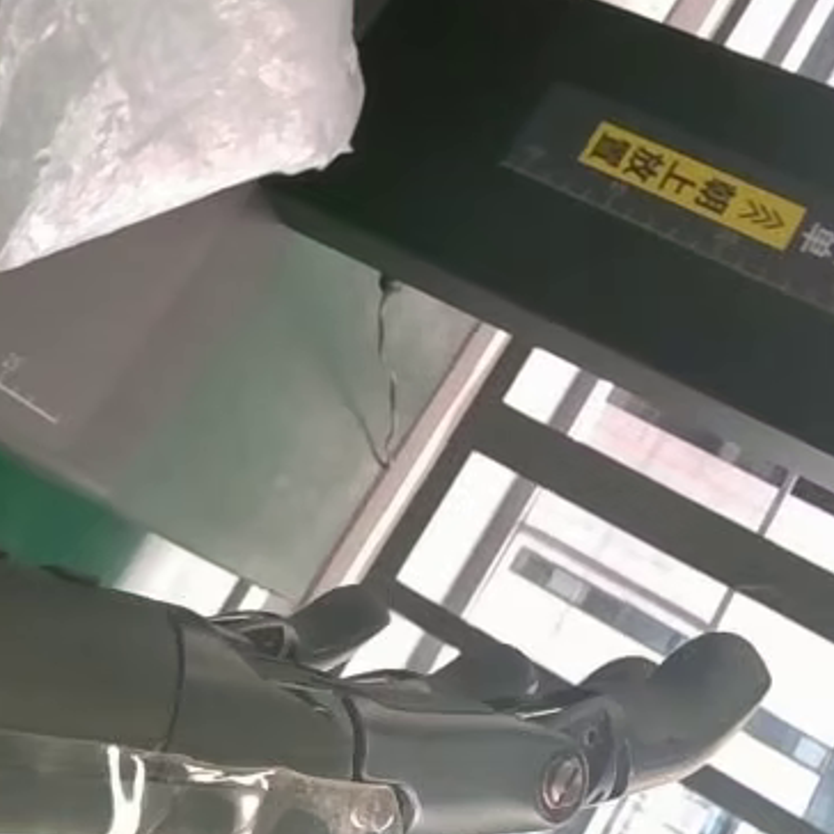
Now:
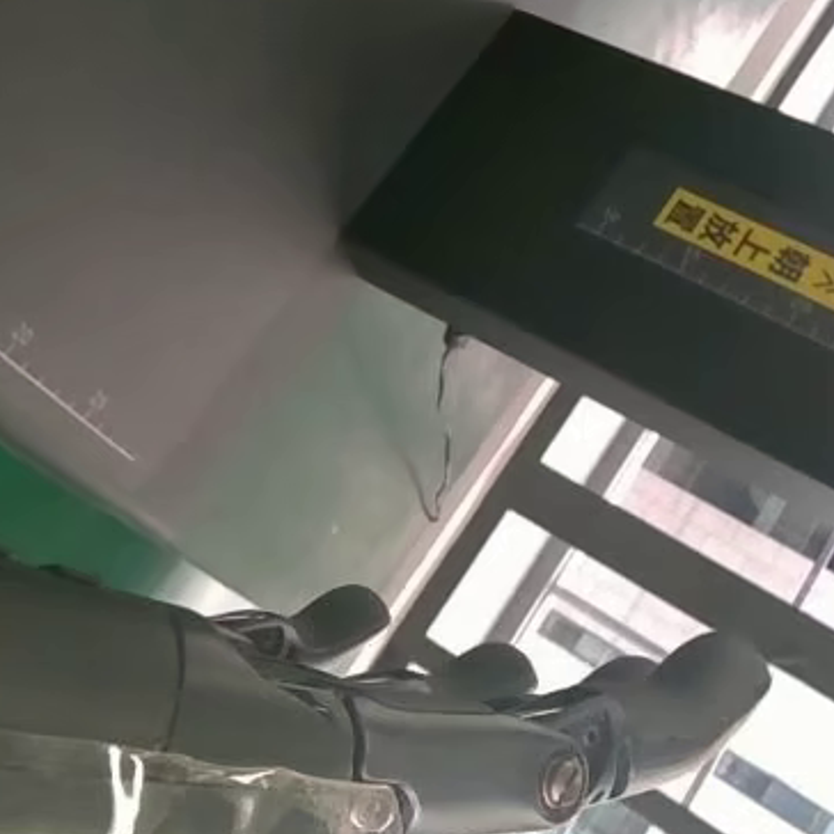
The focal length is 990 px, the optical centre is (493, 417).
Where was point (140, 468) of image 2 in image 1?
[65, 429]
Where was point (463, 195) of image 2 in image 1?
[385, 137]
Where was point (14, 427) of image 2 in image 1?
out of view
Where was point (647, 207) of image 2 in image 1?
[571, 142]
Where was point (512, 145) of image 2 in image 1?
[433, 83]
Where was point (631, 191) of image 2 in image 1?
[555, 127]
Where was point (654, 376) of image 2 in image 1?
[591, 321]
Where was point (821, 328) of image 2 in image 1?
[747, 260]
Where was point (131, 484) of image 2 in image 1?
[57, 446]
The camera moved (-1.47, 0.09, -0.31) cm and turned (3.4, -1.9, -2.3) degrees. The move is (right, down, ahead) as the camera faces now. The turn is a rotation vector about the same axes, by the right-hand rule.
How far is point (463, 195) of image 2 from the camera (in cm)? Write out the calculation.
Same point in image 1: (385, 137)
Lens distortion: small
Corrected for the turn = (385, 137) rotated by (-3.4, 1.9, 2.3) degrees = (429, 197)
Parallax in x = 429 - 463 = -34 px
Pixels from centre = 429 - 493 = -64 px
Depth = (focal length * move right - pixels from centre * move ahead) / parallax = (990 * (-1.47) - (-64) * (-0.31)) / (-34) = (-1455.3 - 19.84) / (-34) = -1475.14 / (-34) = 43.4 cm
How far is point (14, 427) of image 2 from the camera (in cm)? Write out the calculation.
Same point in image 1: out of view, so can't triangulate
Depth ≈ 32.8 cm
